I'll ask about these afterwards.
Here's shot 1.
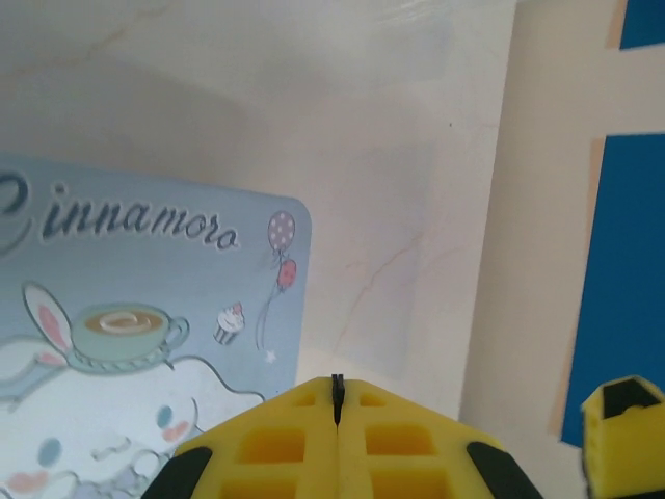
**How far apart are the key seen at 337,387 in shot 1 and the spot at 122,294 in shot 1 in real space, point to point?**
8.0 cm

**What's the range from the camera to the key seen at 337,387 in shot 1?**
8.5 cm

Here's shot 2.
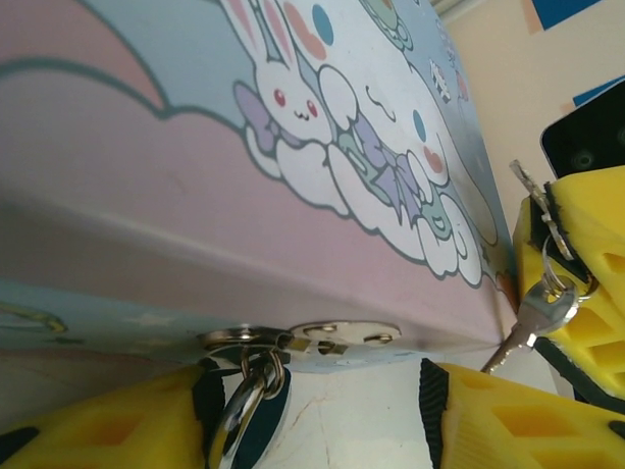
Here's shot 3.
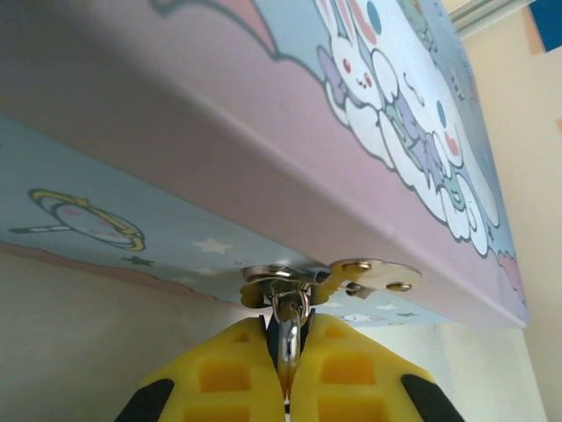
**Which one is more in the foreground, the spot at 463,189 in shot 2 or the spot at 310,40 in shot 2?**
the spot at 310,40 in shot 2

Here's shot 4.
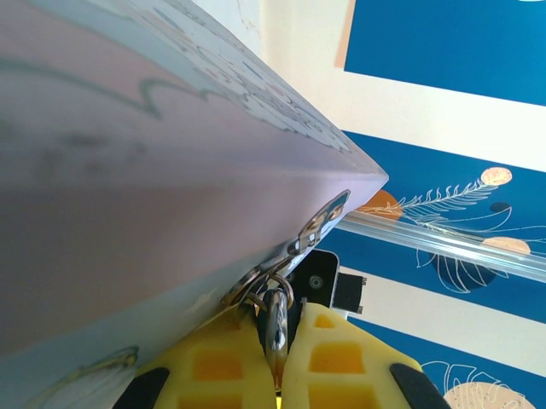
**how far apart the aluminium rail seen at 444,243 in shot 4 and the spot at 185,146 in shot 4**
86.3 cm

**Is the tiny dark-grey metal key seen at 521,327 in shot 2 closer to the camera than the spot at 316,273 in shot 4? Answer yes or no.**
yes

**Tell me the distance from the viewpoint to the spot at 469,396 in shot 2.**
7.3 cm

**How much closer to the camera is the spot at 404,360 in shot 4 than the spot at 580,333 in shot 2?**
3.1 cm

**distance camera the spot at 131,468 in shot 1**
13.7 cm

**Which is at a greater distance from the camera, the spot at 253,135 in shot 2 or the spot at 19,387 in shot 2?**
the spot at 19,387 in shot 2

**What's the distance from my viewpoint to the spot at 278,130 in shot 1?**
26.7 cm

